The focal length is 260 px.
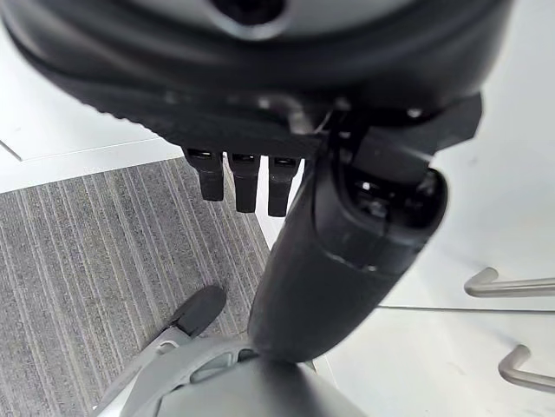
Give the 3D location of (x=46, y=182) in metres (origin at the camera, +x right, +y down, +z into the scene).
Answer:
(-0.532, -0.080, 0.576)

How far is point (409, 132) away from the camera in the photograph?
5.2 centimetres

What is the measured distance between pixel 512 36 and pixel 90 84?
0.180 metres

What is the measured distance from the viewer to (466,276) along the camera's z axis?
0.205m

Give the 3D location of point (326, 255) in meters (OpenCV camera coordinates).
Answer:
(0.009, 0.008, 0.061)

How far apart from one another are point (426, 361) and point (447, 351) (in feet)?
0.142

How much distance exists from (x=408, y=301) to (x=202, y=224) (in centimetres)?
51.5

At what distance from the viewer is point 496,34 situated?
4.5cm

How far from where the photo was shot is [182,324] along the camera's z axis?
1.851ft

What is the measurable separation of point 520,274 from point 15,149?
0.706 metres

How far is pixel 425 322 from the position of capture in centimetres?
26.5

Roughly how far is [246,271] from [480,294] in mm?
546

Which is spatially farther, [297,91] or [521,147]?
[521,147]

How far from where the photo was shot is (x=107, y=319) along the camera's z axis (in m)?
0.550

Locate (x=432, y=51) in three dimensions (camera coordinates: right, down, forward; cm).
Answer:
(2.3, -2.7, 4.3)

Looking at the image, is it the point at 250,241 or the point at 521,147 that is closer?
the point at 521,147

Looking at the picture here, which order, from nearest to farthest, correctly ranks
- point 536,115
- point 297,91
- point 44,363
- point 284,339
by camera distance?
1. point 297,91
2. point 284,339
3. point 536,115
4. point 44,363

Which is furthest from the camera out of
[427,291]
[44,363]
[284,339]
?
[44,363]

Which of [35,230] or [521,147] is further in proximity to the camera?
[35,230]

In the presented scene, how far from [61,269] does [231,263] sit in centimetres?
34.7

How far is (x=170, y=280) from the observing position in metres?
0.603

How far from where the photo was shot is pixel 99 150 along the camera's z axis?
0.546 meters

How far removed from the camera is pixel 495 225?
172 mm
